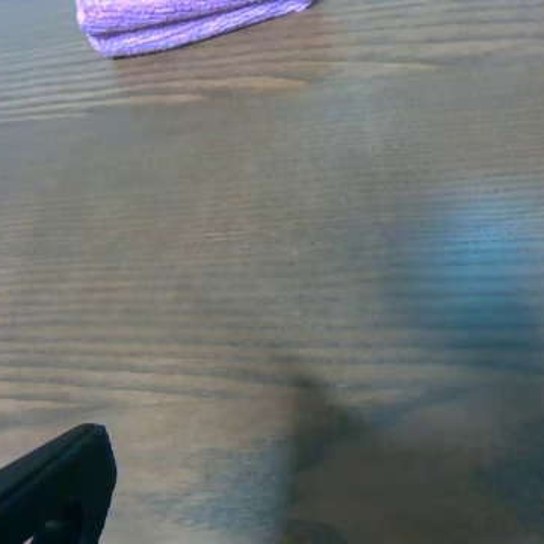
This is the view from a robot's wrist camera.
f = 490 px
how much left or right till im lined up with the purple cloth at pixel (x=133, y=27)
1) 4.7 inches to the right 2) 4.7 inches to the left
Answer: 2) 4.7 inches to the left
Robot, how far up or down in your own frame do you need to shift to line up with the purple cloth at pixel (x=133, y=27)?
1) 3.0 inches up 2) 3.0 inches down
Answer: 1) 3.0 inches up
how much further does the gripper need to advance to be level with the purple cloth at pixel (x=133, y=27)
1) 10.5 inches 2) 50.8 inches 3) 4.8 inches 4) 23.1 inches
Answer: 1) 10.5 inches
